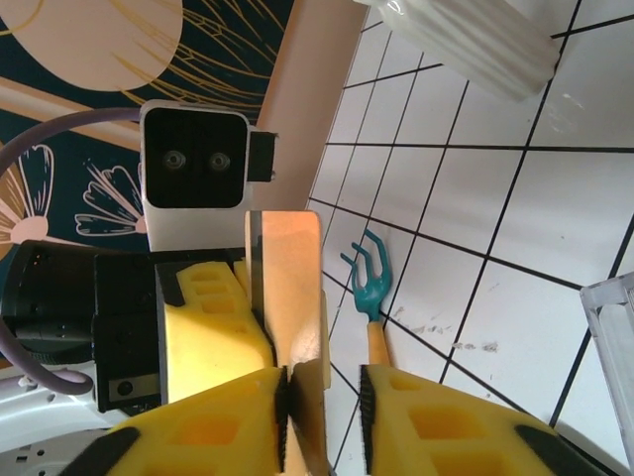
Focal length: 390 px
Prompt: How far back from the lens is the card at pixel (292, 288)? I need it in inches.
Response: The card at pixel (292, 288) sits about 4 inches away.

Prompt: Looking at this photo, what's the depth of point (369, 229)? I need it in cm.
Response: Roughly 52 centimetres.

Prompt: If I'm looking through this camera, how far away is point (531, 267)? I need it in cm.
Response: 31 centimetres, roughly.

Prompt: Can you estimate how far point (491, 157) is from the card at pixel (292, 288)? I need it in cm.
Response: It comes to 34 centimetres.

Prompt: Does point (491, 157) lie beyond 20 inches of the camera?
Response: No.

